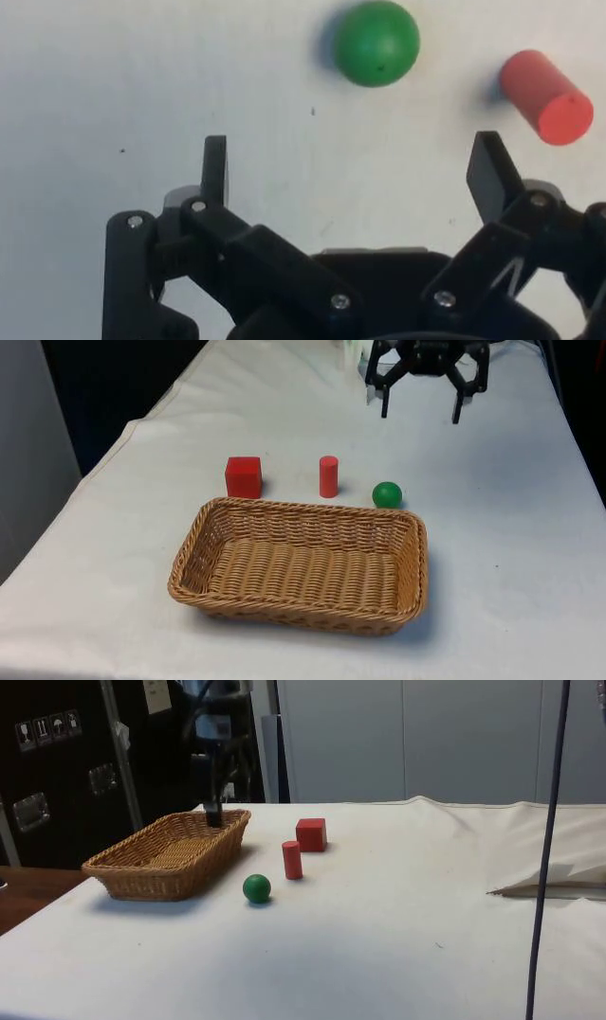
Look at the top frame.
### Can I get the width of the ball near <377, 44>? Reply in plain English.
To fit around the ball near <377, 44>, the fingers should spread 4 centimeters.

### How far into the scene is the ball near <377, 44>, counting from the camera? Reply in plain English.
In this image, the depth of the ball near <377, 44> is roughly 34 centimeters.

